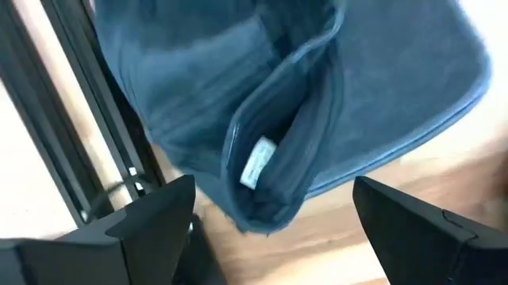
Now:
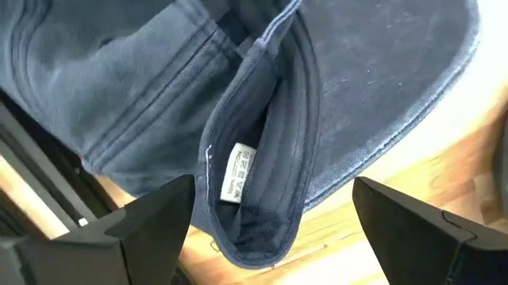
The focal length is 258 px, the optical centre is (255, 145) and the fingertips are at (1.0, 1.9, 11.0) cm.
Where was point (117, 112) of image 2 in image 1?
[182, 97]
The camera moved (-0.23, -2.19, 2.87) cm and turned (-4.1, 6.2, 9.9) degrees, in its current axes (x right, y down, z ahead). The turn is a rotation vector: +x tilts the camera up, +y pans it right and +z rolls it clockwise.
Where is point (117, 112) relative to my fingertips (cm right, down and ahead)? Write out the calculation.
Same point in image 1: (182, 97)
Lens distortion: small
Corrected for the turn = (182, 97) rotated by (4.1, -6.2, -9.9) degrees = (140, 92)
Disparity in x = 140 - 117 = 23 px
Pixels from centre = 140 - 255 = -115 px
Depth = (focal length · move right - pixels from centre · move ahead) / disparity = (258 · (-0.23) - (-115) · 2.87) / 23 = (-59.34 - (-330.05)) / 23 = 270.71 / 23 = 11.8 cm
Right of the camera = (x - centre x) · depth / focal length = (117 - 255) · 11.8 / 258 = -6.3 cm
Down from the camera = (y - centre y) · depth / focal length = (112 - 145) · 11.8 / 258 = -1.5 cm
From the fingertips = (right, down, depth) - fingertips = (-6.3, -1.5, 11.8) - (1.0, 1.9, 11.0) = (-7.3, -3.4, 0.8) cm
Would the fingertips close on that exact spot? no
